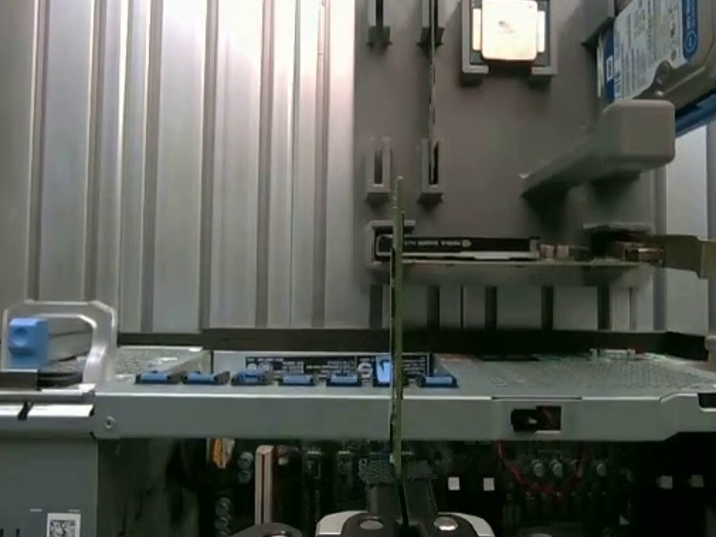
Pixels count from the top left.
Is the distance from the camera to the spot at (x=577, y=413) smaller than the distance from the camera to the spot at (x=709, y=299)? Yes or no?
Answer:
Yes.
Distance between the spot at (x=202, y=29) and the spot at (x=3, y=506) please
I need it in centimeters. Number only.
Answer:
31.8
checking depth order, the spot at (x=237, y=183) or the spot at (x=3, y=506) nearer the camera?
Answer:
spot at (x=3, y=506)
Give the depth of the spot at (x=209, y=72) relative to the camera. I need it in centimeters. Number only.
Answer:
39.4
